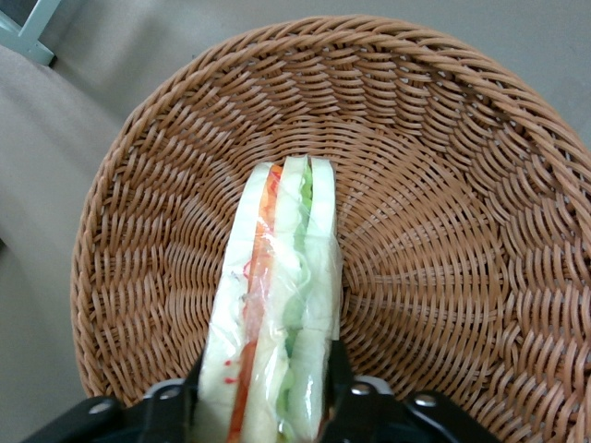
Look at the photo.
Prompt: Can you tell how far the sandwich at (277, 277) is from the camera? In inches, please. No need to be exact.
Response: Maybe 6 inches.

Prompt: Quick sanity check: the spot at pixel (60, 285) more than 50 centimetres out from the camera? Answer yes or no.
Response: no

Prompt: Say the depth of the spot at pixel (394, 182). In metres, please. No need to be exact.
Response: 0.22 metres or so.

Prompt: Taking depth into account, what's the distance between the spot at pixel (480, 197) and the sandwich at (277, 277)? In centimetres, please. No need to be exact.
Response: Around 13 centimetres, point to point.

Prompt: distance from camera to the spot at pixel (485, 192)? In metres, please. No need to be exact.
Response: I'd say 0.20 metres.

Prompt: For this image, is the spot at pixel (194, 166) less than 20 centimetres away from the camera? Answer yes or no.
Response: no

